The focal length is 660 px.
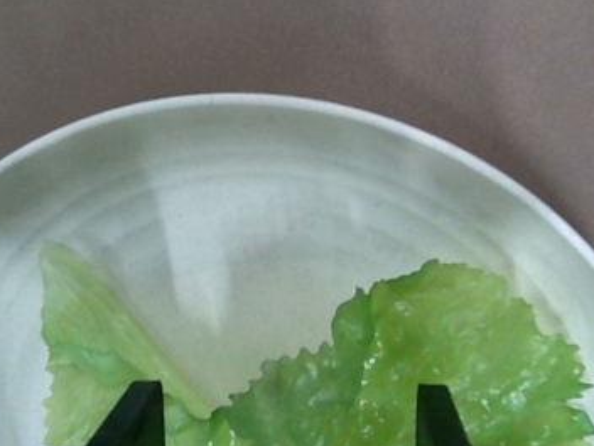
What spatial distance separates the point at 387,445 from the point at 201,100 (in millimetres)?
96

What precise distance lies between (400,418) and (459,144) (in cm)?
7.3

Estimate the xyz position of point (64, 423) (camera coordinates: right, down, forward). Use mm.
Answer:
(-63, 54, 184)

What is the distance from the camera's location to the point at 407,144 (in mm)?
146

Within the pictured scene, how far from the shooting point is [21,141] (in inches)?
7.56

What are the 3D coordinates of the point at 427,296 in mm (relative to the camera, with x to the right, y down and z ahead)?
(33, 18, 162)

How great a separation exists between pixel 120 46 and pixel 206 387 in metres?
0.10

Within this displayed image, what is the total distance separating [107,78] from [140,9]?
0.071ft

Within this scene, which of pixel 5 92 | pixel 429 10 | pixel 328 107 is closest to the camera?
pixel 328 107

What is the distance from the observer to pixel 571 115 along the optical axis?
0.557ft

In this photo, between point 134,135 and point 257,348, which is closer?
point 134,135

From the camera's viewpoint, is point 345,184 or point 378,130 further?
point 345,184

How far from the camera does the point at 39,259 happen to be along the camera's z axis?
0.18 m

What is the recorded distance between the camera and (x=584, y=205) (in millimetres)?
174

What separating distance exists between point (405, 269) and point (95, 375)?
0.09 m

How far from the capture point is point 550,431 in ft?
0.53

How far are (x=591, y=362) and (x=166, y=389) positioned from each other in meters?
0.11

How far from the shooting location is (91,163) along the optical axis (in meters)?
0.16

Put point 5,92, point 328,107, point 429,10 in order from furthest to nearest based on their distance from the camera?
point 5,92 → point 429,10 → point 328,107

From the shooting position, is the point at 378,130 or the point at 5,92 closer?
the point at 378,130

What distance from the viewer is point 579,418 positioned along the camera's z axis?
0.16 metres

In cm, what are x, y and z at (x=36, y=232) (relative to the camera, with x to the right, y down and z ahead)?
(-6.9, 0.2, 17.7)

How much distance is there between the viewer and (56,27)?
183mm
